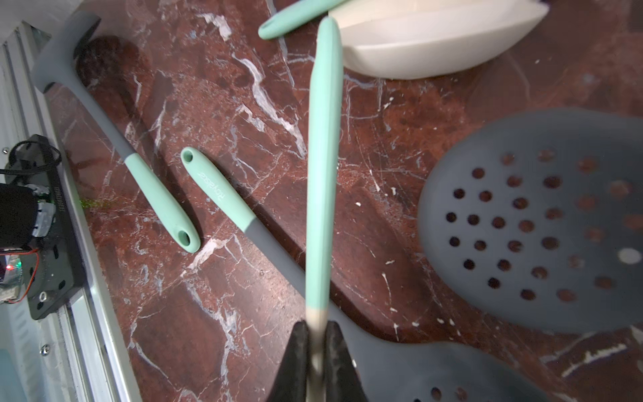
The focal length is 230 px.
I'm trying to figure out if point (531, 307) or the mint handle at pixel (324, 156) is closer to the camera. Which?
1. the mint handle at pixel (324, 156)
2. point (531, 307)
1. the mint handle at pixel (324, 156)
